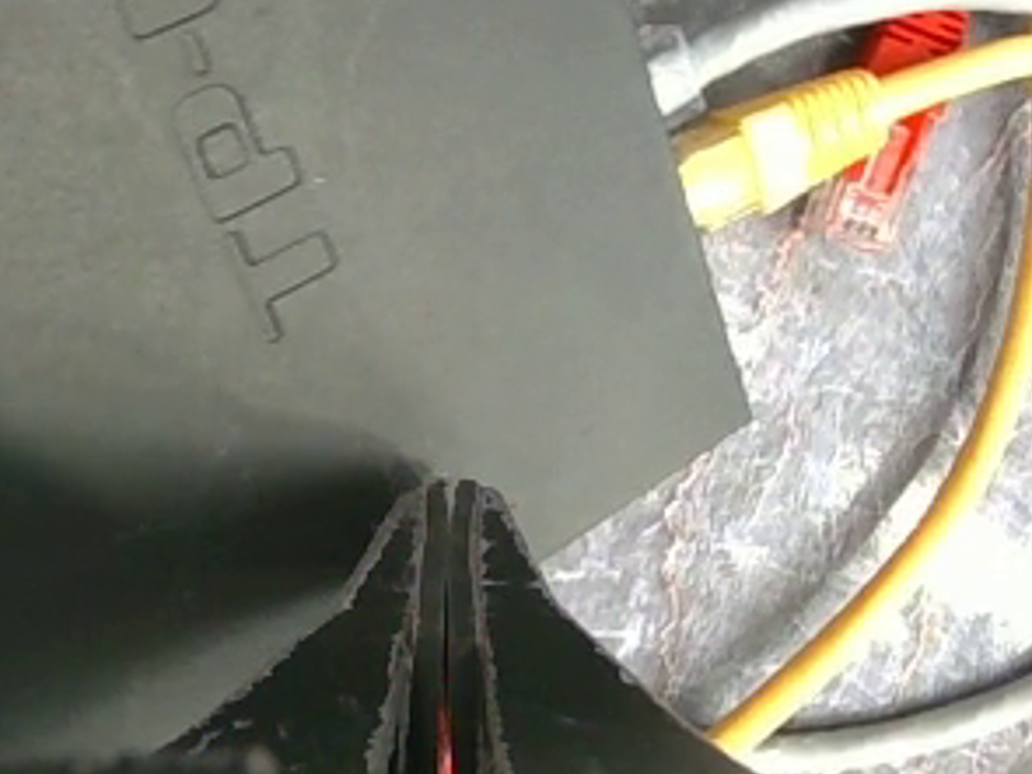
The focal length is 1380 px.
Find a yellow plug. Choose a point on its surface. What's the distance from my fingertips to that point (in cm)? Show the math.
Where the fingertips would meet: pixel (448, 524), depth ≈ 14.9 cm
Yellow plug: pixel (760, 155), depth ≈ 17.7 cm
Forward = object depth - fingertip depth = 17.7 - 14.9 = 2.8 cm
Right of the fingertips ≈ 4.0 cm
Down from the fingertips ≈ -4.4 cm
Distance = √(forward² + right² + down²) = √(2.8² + 4.0² + (-4.4)²) = 6.6 cm
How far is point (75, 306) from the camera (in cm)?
12.8
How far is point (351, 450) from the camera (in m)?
0.142
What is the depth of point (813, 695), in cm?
21.7
